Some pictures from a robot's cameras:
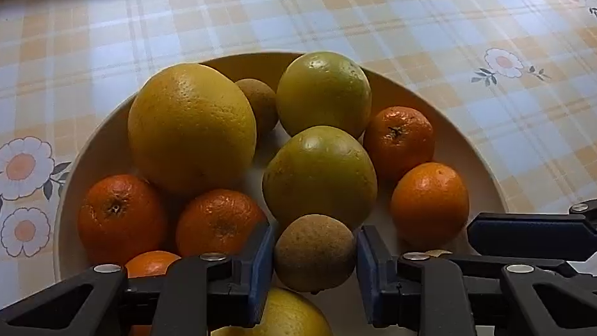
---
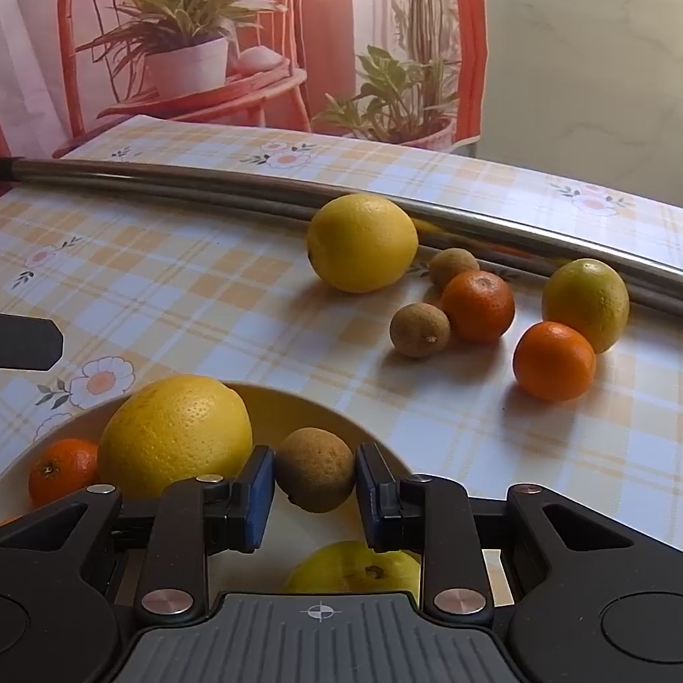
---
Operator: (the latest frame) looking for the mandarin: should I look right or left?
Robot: left
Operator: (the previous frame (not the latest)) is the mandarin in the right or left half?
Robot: right
